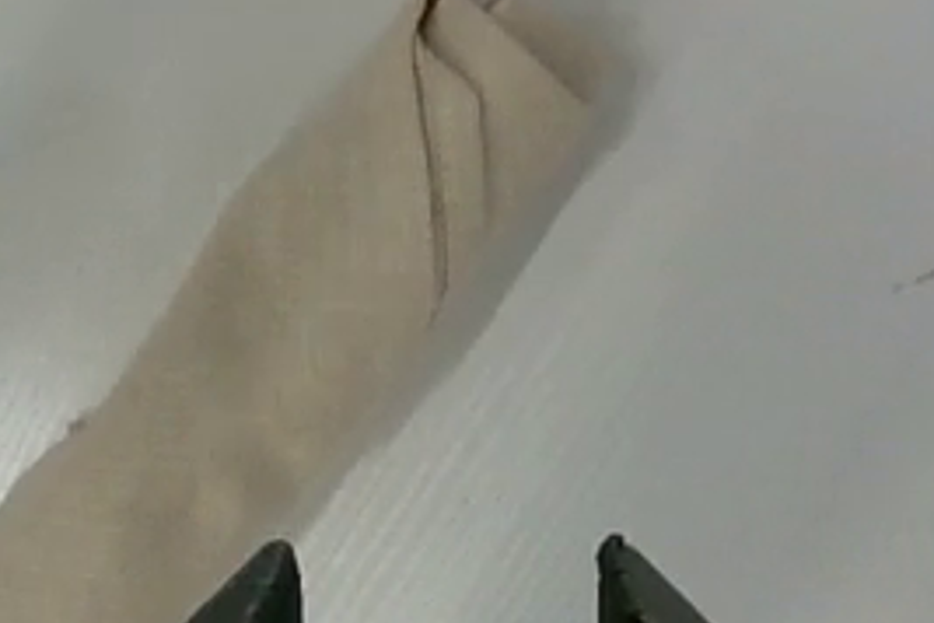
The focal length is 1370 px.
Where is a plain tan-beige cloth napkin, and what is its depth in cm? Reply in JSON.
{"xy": [323, 271], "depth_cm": 33.7}
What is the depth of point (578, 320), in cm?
33.1
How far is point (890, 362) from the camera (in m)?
0.325
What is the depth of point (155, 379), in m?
0.342
